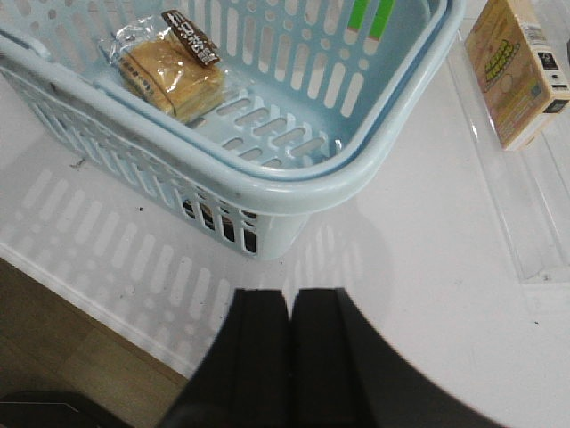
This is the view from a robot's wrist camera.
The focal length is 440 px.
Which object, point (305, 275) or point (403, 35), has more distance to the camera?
Point (305, 275).
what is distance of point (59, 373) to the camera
99 cm.
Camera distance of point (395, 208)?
42 cm.
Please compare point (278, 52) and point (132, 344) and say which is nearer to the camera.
Point (132, 344).
